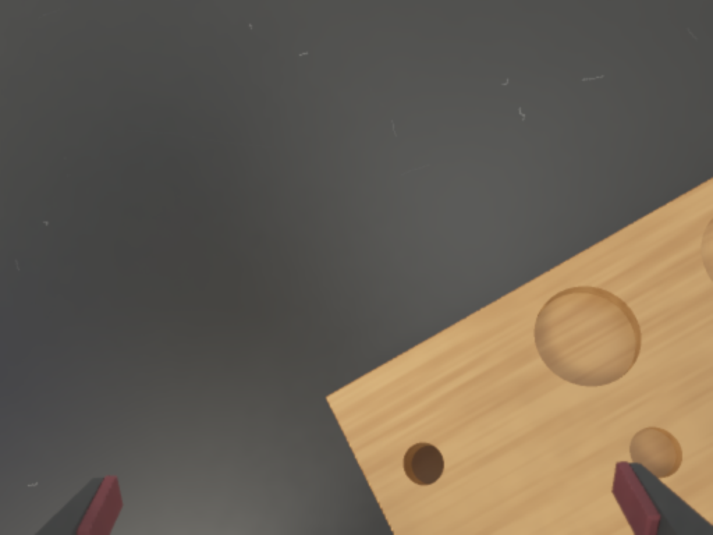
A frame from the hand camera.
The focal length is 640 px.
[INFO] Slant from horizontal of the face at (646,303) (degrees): 0°
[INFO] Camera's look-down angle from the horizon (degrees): 69°
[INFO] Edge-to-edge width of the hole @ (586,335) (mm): 39mm
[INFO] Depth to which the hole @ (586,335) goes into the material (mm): 10mm
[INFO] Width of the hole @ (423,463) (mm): 16mm
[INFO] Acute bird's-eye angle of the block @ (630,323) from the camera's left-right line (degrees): 28°
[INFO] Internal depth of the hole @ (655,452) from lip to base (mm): 8mm
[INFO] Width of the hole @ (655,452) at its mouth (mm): 18mm
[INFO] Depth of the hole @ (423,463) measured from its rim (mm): 31mm
